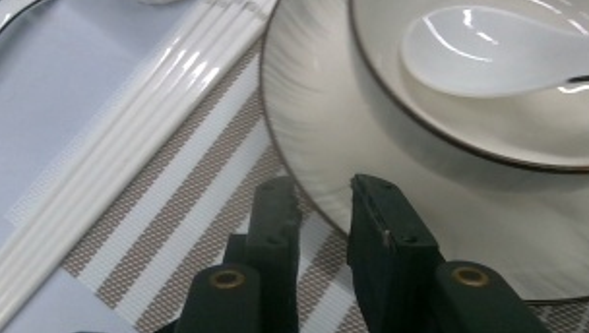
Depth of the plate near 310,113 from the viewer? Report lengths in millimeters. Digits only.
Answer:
189
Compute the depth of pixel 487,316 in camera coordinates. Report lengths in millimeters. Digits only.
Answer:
60
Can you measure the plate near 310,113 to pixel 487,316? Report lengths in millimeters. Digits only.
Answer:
138
